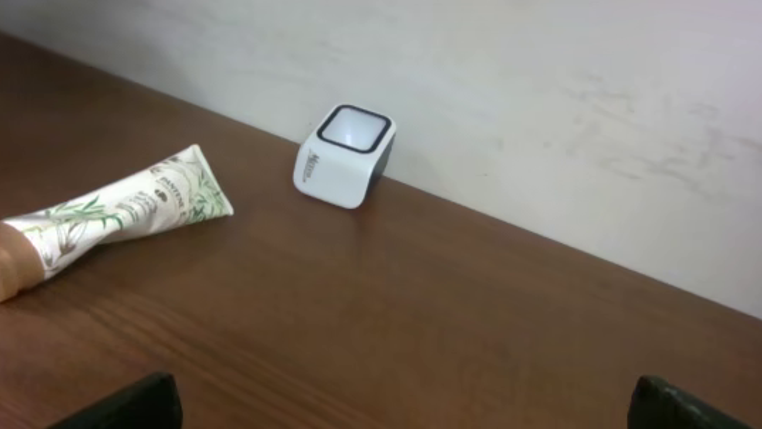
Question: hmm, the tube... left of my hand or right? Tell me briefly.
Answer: Looks like left.

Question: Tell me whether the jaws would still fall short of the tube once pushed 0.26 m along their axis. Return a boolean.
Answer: false

